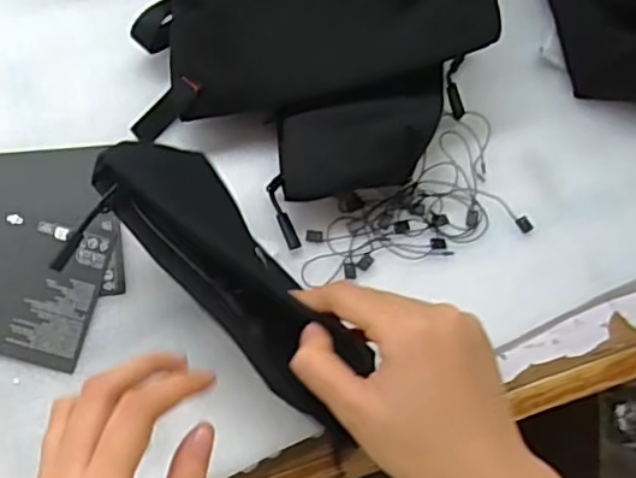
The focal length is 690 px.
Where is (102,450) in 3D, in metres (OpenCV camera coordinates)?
(-0.084, 0.082, 0.254)

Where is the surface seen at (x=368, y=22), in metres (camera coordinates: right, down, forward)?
(0.028, -0.128, 0.429)

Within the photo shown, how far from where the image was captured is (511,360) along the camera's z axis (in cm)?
43.6

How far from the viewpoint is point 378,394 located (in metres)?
0.303

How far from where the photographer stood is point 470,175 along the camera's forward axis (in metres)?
0.465

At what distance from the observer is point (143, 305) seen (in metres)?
0.400

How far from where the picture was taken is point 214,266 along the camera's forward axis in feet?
1.156

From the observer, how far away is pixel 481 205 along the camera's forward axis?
0.457m

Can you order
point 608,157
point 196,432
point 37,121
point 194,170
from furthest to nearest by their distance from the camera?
point 608,157
point 37,121
point 194,170
point 196,432

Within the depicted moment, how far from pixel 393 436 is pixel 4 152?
29.5 centimetres

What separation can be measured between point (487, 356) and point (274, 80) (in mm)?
209

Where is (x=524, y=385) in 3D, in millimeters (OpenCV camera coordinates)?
(124, 90, 430)

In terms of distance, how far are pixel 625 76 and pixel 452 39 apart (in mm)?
121

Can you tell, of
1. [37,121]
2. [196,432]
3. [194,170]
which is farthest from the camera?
[37,121]

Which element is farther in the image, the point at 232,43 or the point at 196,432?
the point at 232,43

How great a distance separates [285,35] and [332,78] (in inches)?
1.58

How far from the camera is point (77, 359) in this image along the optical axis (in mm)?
381

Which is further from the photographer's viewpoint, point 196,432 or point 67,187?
point 67,187

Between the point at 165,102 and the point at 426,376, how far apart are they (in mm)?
236

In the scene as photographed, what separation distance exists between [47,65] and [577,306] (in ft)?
1.227

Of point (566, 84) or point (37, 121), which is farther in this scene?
point (566, 84)

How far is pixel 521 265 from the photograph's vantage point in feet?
1.486

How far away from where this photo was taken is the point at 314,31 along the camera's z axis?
0.424 meters
